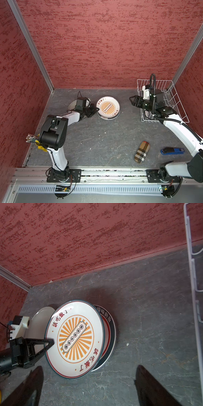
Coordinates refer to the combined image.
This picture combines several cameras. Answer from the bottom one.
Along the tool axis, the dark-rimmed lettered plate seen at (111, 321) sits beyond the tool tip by 238 millimeters.
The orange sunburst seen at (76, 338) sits 247 millimeters from the gripper's fingertips.
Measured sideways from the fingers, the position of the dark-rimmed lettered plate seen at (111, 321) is 74 millimeters right.
